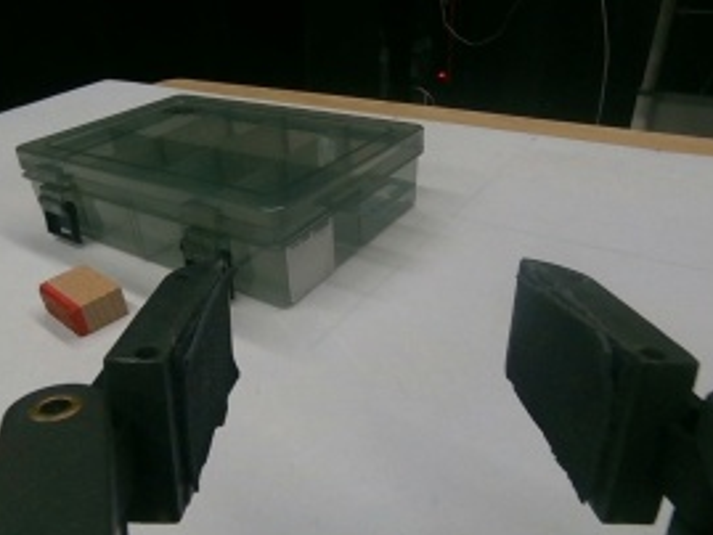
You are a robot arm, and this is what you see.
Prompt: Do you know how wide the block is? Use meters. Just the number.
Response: 0.028

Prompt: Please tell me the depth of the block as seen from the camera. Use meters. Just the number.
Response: 0.250

